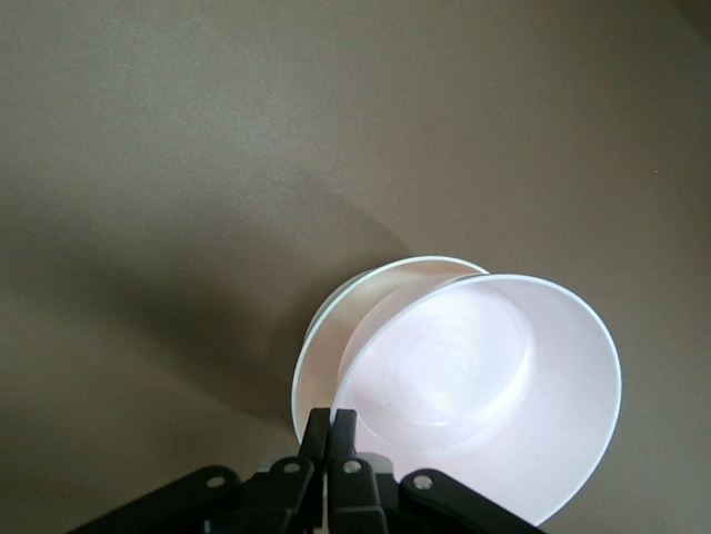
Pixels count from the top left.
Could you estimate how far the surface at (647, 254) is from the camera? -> 26.9 centimetres
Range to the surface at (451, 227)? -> 22.8 centimetres
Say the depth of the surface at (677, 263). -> 27.8 centimetres
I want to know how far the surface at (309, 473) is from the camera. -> 11.6 centimetres
